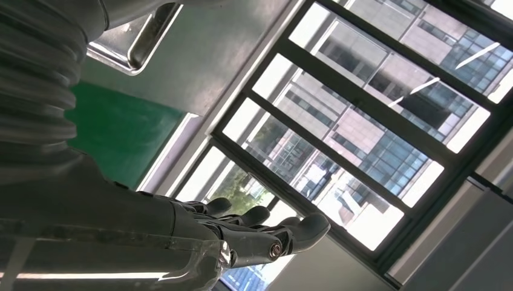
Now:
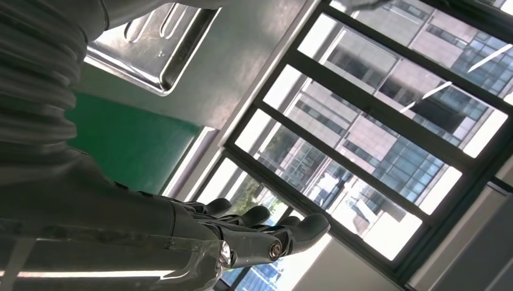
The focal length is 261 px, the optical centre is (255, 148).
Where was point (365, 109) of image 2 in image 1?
[354, 102]
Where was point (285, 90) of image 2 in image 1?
[276, 80]
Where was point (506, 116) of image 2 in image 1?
[488, 113]
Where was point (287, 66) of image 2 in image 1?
[278, 55]
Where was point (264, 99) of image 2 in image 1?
[253, 88]
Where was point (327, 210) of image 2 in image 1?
[313, 201]
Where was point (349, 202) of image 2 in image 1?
[335, 194]
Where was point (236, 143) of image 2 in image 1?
[223, 131]
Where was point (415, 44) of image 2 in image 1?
[406, 39]
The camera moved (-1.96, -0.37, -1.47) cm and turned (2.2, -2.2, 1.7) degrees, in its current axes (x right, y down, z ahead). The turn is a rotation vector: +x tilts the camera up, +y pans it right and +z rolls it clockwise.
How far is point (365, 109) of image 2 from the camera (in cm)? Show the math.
Same point in image 1: (354, 102)
Lens distortion: small
Without the rotation = (354, 102) rotated by (-2.2, 2.2, -1.7) degrees = (364, 109)
Parallax in x = 364 − 365 = -1 px, too small to triangulate
Estimated depth ≈ 231.0 cm
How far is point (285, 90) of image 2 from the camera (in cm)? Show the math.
Same point in image 1: (276, 80)
Lens distortion: small
Without the rotation = (276, 80) rotated by (-2.2, 2.2, -1.7) degrees = (284, 90)
Parallax in x = 284 − 285 = -1 px, too small to triangulate
Estimated depth ≈ 246.9 cm
